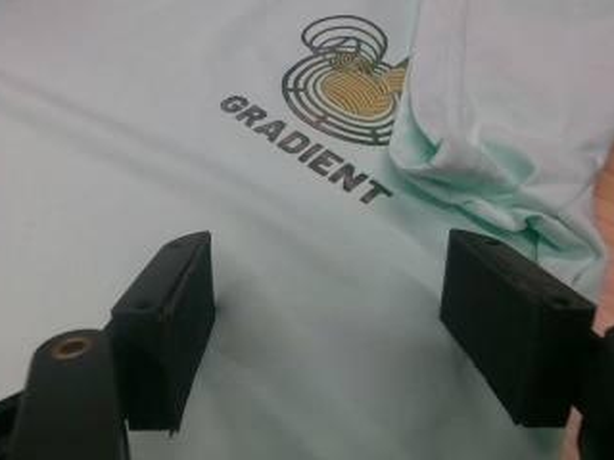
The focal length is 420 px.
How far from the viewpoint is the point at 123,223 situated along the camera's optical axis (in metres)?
0.120

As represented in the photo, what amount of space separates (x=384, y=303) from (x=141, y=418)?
64 millimetres

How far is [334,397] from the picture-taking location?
3.81 inches

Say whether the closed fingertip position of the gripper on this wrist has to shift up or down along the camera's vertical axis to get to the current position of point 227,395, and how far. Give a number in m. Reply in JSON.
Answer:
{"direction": "down", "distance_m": 0.029}

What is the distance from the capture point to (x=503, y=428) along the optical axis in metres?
0.080

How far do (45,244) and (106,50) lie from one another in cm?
8.8

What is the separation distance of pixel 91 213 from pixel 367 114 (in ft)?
0.310

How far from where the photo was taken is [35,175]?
12.8 cm

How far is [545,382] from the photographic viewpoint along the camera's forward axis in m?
0.066

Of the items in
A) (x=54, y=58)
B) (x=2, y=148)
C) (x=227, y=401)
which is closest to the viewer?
(x=227, y=401)

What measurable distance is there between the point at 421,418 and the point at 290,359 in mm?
32

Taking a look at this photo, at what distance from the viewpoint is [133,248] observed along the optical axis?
0.102 meters

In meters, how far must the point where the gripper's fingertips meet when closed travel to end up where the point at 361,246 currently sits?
0.012

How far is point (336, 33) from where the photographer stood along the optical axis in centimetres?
16.7

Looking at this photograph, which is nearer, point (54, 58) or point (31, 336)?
point (31, 336)

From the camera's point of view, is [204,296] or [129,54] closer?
[204,296]

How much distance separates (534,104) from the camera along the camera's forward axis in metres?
0.129

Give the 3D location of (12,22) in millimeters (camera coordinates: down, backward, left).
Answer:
(-89, -171, 125)

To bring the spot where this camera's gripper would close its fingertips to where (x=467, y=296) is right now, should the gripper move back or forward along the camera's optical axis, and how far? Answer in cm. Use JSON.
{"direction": "back", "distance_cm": 3.0}

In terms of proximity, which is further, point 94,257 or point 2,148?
point 2,148

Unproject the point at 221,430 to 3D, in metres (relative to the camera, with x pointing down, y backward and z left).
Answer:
(0.044, -0.091, 0.019)

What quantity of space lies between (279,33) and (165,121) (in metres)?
0.061

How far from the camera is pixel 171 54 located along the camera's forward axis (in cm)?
16.0

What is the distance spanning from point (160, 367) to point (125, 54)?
5.55 inches

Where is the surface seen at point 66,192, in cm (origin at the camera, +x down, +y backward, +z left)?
(-1.2, -12.5, 7.4)

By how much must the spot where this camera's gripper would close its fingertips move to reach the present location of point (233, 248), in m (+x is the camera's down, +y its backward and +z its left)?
(-0.001, -0.004, 0.025)

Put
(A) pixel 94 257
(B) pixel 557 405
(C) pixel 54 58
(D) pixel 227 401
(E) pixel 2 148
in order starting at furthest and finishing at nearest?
(C) pixel 54 58 > (E) pixel 2 148 > (A) pixel 94 257 > (D) pixel 227 401 > (B) pixel 557 405
